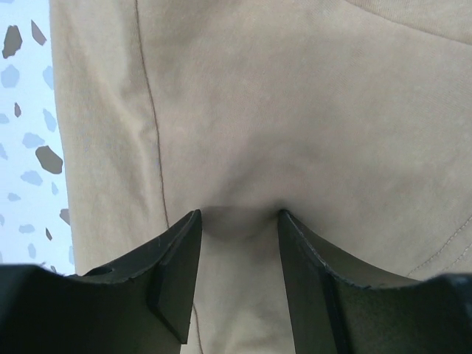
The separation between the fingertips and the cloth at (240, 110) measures 5 centimetres.
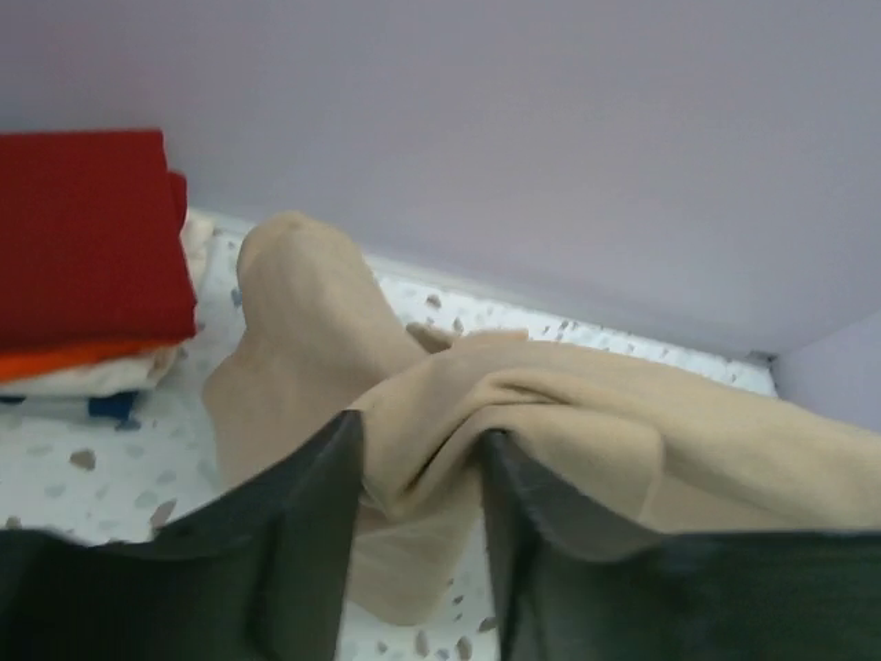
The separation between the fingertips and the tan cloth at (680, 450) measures 7 centimetres.
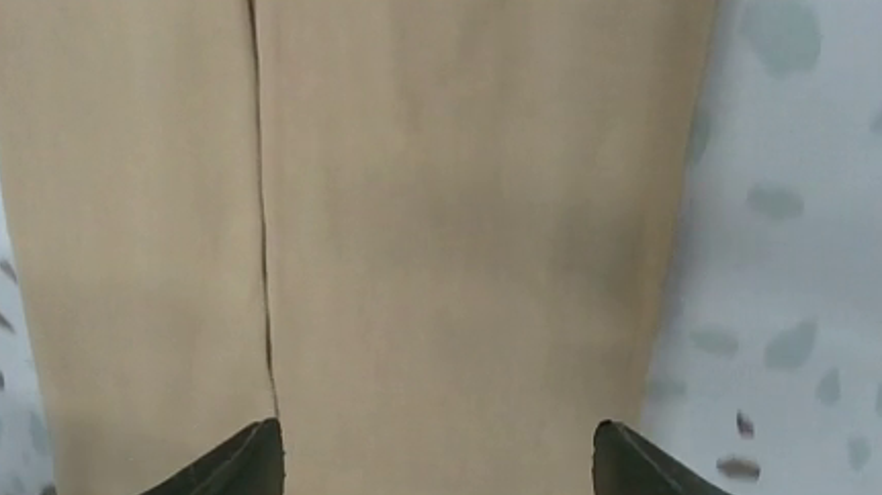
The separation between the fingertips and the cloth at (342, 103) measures 10 centimetres.
